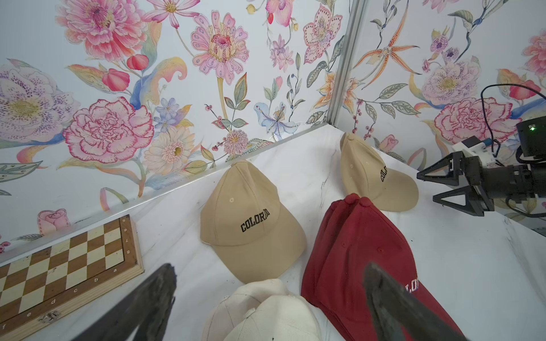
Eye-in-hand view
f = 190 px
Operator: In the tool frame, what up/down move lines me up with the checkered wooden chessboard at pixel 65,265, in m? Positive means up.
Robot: -0.192
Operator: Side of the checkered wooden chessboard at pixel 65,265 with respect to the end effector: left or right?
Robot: left
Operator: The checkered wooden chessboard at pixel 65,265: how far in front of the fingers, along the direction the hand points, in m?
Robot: 0.150
